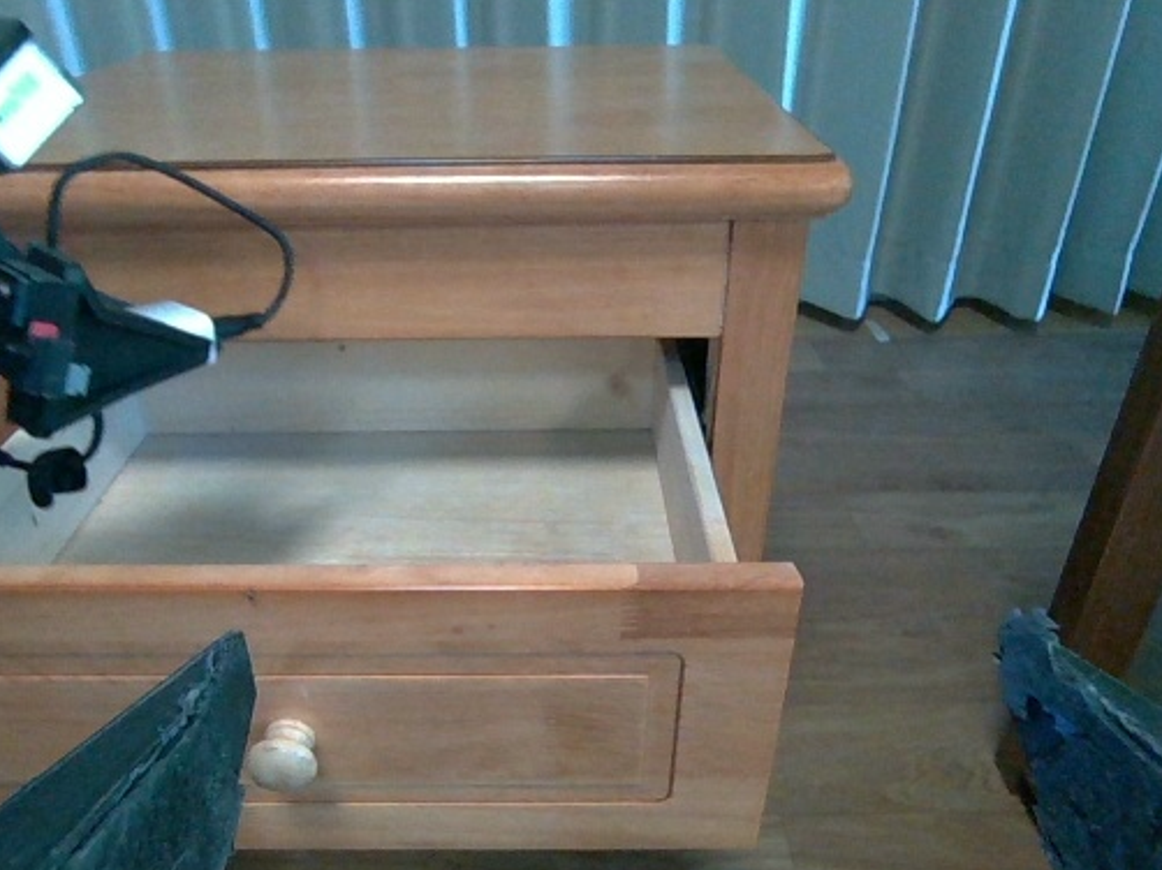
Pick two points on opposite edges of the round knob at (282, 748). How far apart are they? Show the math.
Actual size: about 2.4 cm
Edge pixels: (282, 720), (282, 790)
Apparent size = 790 - 720 = 70 px
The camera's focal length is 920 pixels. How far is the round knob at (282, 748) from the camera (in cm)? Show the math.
Depth = focal length * actual size / apparent size = 920 * 2.4 / 70 = 31.5 cm
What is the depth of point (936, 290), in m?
1.386
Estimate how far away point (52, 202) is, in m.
0.398
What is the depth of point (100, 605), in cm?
31.4
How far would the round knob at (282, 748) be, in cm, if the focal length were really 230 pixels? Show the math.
Depth = focal length * actual size / apparent size = 230 * 2.4 / 70 = 7.9 cm
